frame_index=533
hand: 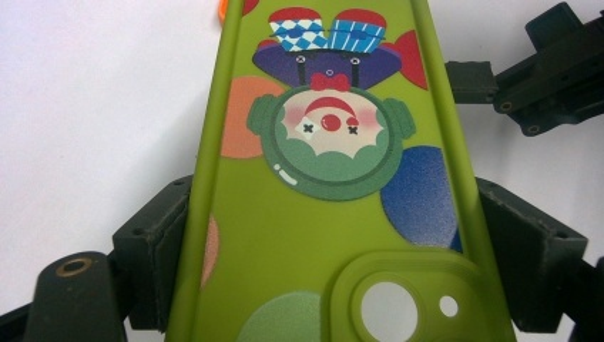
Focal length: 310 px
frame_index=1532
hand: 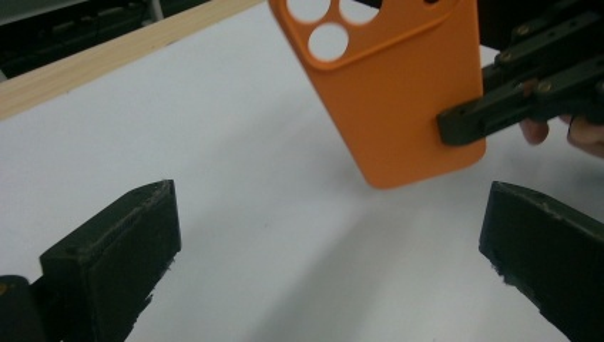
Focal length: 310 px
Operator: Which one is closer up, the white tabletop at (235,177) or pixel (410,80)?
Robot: pixel (410,80)
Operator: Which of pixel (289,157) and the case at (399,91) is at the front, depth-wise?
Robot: the case at (399,91)
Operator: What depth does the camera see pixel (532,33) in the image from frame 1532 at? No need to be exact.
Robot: 17 centimetres
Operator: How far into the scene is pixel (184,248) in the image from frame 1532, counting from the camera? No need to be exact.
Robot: 21 centimetres
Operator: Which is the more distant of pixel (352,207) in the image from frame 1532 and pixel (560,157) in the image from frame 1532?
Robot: pixel (560,157) in the image from frame 1532
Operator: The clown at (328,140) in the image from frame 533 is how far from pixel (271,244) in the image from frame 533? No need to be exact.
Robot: 3 centimetres
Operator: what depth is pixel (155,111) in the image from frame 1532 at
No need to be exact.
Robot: 29 centimetres
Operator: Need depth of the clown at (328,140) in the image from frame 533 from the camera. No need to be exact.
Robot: 8 centimetres
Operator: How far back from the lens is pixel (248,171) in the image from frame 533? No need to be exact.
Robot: 8 centimetres
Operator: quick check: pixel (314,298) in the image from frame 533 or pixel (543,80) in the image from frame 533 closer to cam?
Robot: pixel (314,298) in the image from frame 533
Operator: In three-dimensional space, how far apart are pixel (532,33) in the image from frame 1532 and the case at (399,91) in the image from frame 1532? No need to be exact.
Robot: 9 centimetres
